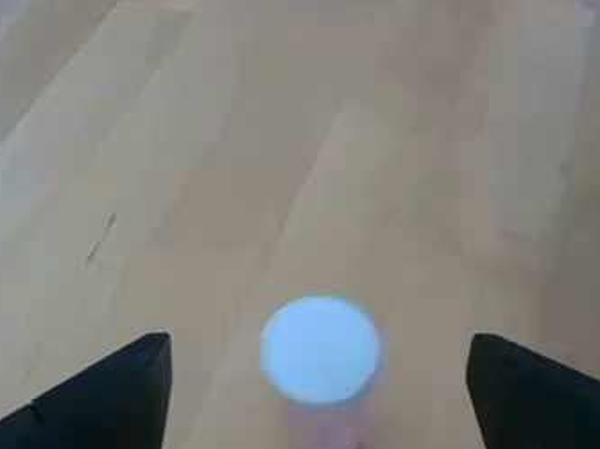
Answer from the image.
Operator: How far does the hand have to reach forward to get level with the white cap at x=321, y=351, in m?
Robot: Around 0.019 m.
